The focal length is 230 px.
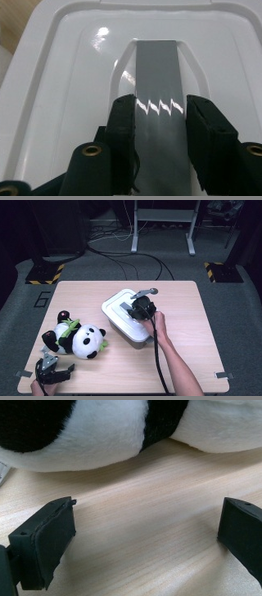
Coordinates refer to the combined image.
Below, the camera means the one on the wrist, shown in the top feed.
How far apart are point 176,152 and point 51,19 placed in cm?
13.6

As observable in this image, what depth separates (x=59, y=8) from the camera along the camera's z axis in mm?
176

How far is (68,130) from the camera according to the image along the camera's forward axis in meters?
0.125

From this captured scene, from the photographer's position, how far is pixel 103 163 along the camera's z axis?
6.4 cm

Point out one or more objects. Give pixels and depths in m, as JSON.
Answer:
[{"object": "raised grey handle strip", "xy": [157, 71], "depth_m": 0.130}]

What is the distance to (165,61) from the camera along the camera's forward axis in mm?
134

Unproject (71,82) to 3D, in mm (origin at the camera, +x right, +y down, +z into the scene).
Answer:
(-37, -9, 148)

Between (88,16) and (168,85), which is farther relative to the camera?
(88,16)

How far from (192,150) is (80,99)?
0.076 m

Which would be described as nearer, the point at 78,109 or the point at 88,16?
the point at 78,109

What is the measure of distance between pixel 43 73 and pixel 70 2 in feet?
0.204

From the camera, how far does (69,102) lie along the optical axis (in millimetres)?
138

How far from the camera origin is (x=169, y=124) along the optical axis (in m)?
0.105

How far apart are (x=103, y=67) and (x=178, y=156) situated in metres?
0.085

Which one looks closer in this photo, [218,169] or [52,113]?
[218,169]

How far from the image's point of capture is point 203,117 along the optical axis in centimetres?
8.3

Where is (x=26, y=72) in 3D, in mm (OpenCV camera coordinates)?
(-66, -16, 147)

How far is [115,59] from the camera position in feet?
0.521
